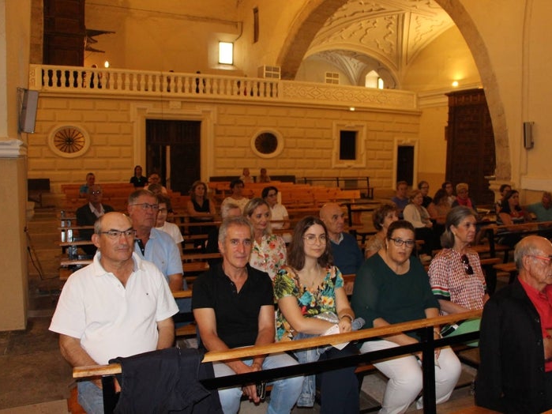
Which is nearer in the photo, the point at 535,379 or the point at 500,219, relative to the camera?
the point at 535,379

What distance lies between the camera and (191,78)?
17.0 meters

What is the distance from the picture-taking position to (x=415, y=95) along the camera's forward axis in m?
20.4

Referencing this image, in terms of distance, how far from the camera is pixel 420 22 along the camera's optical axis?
66.4 feet

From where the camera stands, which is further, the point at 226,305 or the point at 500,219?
the point at 500,219

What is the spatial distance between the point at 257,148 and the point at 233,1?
8.40 meters

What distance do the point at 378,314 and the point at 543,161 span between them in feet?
27.8

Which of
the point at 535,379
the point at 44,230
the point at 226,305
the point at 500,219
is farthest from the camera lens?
the point at 44,230

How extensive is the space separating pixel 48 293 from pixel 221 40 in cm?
1830

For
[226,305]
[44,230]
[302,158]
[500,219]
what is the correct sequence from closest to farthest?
[226,305] < [500,219] < [44,230] < [302,158]

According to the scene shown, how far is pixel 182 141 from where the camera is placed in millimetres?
17072

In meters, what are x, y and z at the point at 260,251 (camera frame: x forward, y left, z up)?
(4.29, 0.12, -0.36)

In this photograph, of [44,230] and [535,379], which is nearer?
[535,379]

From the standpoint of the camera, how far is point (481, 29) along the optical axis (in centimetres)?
1138

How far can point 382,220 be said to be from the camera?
479 cm

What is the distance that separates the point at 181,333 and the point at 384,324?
1503 mm

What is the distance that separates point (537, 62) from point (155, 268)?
9822 millimetres

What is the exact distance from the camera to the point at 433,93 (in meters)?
19.7

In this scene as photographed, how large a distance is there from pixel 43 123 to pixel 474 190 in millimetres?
13268

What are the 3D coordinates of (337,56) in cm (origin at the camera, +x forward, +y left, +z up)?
(2556, -294, 718)

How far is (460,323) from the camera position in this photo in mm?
3582

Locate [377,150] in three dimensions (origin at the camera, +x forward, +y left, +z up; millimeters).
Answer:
(19845, -3779, 2094)

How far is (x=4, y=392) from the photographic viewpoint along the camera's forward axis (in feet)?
12.0
